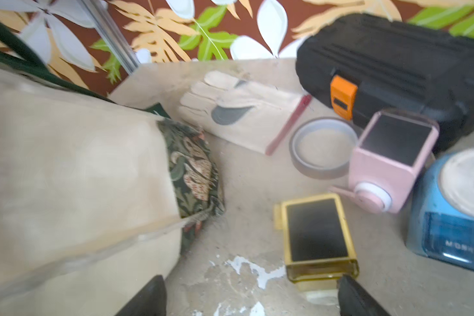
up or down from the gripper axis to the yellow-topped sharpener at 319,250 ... down
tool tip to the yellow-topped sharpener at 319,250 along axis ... 5 centimeters
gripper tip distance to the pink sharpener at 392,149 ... 16 centimeters
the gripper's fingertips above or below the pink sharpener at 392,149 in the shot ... below
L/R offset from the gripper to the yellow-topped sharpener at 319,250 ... 5 centimeters to the right
